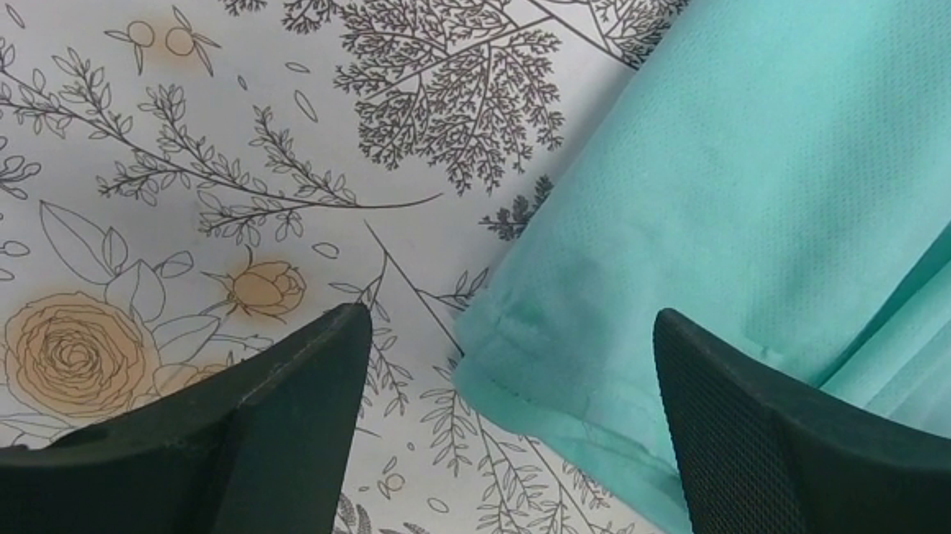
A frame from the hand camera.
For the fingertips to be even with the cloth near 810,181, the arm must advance 53 mm.
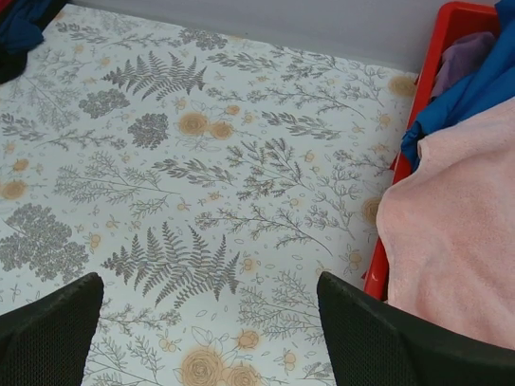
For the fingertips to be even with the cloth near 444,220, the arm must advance 143 mm.
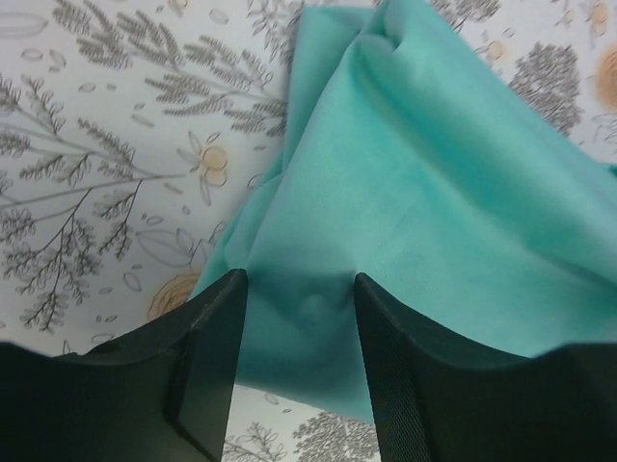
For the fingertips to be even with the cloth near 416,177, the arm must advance 43 mm.
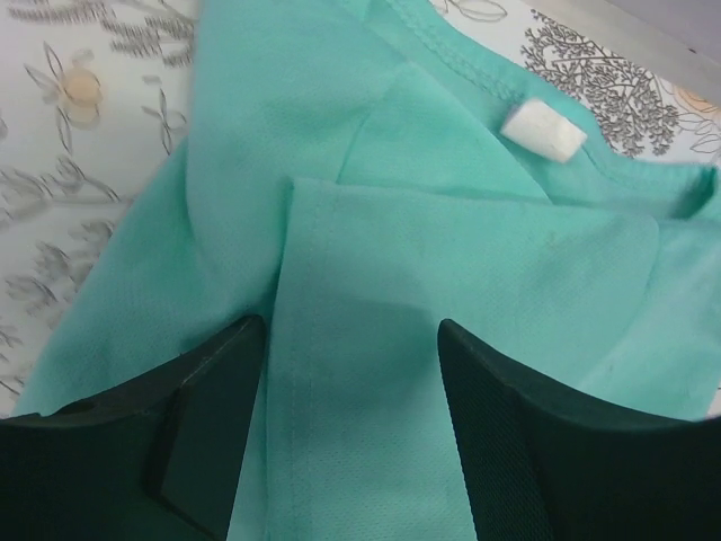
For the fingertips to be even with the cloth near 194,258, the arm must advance 14 mm.
